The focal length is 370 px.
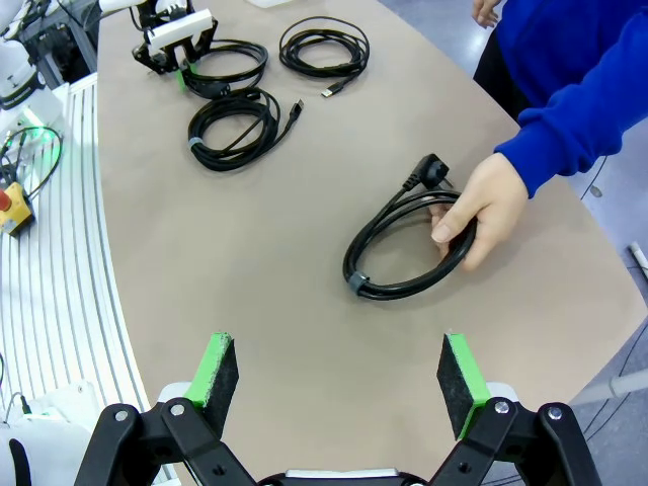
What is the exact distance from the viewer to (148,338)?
1.140ft

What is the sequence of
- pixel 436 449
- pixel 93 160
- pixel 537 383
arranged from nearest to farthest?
pixel 436 449, pixel 537 383, pixel 93 160

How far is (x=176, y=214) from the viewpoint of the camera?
0.413 metres

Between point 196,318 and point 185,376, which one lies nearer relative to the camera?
point 185,376

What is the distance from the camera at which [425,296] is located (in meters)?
0.371

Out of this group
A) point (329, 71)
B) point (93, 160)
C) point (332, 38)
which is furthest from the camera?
point (93, 160)

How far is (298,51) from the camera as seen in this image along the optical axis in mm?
547

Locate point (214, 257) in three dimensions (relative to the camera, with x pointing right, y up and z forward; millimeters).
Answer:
(-122, -6, 389)

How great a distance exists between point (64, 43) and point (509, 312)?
2.748 metres

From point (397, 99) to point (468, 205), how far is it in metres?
0.247

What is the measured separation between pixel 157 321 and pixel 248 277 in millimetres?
110

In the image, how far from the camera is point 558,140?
32.0cm

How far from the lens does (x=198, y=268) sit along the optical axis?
38.3cm

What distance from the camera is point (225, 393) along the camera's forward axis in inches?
4.56

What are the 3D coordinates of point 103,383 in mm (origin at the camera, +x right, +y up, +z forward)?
(-334, -197, 456)

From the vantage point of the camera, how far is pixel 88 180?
0.623 metres

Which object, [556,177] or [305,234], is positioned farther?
[556,177]

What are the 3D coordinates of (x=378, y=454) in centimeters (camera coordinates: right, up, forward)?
(4.9, -18.7, 30.3)

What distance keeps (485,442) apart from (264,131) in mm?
447

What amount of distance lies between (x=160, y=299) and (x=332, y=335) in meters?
0.188

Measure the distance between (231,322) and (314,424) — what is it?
0.427 feet

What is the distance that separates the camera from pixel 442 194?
400mm

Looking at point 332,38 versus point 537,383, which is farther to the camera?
point 332,38
